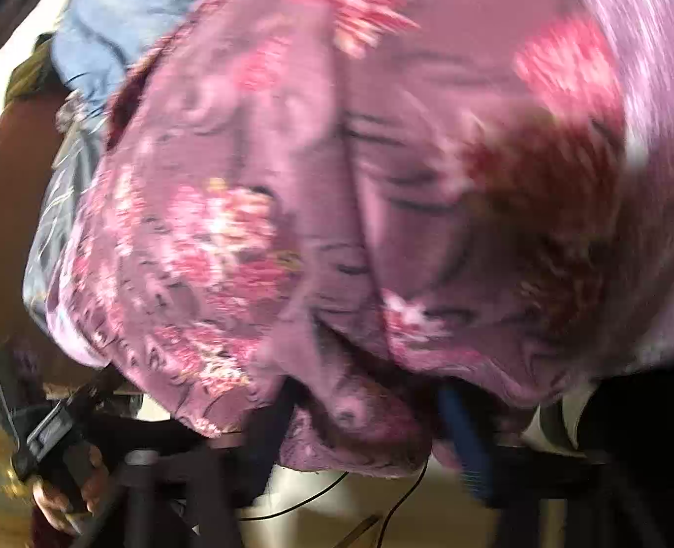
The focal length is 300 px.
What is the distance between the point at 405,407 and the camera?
98mm

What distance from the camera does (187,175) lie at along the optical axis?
0.084 m

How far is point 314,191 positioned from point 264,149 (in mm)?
17

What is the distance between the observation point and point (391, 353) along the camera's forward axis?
8.4 cm

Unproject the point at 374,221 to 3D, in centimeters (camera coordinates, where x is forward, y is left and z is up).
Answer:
(6.2, -0.8, 1.1)

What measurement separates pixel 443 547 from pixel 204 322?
0.488m

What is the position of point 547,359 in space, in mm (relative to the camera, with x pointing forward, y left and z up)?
(67, -59, -23)

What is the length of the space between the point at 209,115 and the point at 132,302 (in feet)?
0.417

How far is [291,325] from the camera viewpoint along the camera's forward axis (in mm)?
94

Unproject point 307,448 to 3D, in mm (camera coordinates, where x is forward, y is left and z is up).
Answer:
(122, 15, -79)

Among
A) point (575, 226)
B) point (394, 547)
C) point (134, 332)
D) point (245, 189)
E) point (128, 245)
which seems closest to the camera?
point (575, 226)

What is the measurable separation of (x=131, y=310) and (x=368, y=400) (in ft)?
0.495

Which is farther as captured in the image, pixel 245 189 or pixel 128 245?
pixel 128 245

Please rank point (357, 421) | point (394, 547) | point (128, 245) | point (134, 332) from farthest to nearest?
point (394, 547) → point (134, 332) → point (128, 245) → point (357, 421)

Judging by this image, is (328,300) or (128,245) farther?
(128,245)

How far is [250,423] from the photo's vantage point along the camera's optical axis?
0.079m

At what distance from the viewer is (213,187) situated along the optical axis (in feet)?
0.263

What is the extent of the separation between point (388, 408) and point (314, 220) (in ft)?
0.221

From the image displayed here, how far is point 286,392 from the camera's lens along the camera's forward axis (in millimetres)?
101

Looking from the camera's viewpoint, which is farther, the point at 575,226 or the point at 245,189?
the point at 245,189

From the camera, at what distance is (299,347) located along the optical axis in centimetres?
9.3

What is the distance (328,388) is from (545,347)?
0.223ft

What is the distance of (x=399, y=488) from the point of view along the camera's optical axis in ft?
1.250
